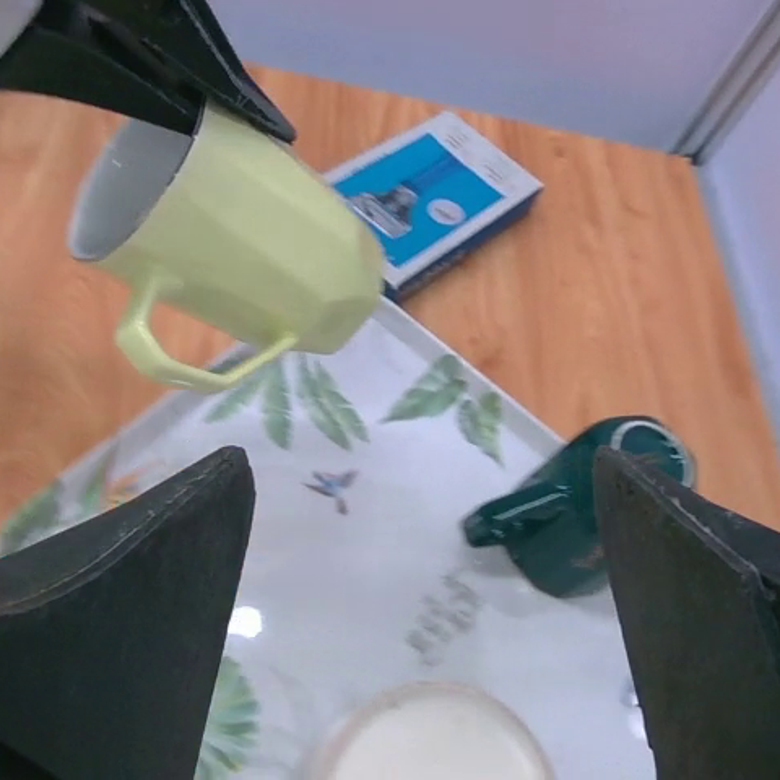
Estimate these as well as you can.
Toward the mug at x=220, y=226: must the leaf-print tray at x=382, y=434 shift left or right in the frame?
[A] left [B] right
A
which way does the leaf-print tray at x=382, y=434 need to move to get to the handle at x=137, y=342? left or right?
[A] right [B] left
B
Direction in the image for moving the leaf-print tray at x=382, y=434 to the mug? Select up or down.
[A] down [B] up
B
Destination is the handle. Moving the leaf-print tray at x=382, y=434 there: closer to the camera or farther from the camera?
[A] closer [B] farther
A
